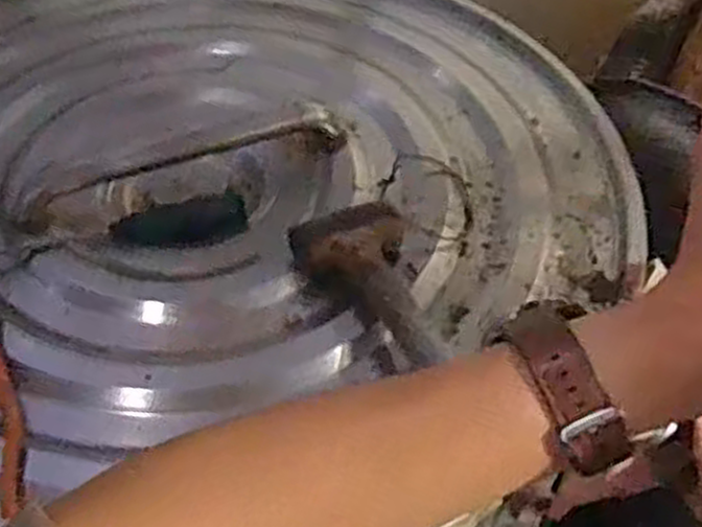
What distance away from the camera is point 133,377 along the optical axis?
541 mm

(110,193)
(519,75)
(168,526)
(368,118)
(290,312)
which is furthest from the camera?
(519,75)

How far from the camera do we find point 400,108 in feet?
2.402

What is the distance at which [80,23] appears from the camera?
2.621ft

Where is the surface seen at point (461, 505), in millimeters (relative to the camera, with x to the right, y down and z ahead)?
(42, 92, 320)

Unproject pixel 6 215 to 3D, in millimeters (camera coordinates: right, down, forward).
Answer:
(-272, -38, 633)

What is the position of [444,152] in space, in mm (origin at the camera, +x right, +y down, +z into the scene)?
(77, -93, 702)

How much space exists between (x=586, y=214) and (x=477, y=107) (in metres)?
0.146

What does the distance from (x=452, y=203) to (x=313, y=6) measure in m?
0.248

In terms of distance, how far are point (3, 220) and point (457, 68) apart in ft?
1.408

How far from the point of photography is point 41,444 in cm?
50.7

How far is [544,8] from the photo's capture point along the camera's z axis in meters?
1.067

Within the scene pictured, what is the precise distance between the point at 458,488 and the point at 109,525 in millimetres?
130

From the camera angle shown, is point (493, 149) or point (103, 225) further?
point (493, 149)

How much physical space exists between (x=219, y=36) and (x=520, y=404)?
572 millimetres

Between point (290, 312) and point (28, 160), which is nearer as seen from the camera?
point (290, 312)

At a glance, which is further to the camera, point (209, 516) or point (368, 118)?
point (368, 118)

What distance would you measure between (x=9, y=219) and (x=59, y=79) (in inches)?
6.97

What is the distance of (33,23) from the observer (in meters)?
0.793

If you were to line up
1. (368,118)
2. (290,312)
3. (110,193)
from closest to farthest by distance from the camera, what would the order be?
(290,312) < (110,193) < (368,118)

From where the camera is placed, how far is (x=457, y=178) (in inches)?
26.96

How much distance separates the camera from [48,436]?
1.672 feet

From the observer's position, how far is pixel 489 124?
0.732 metres
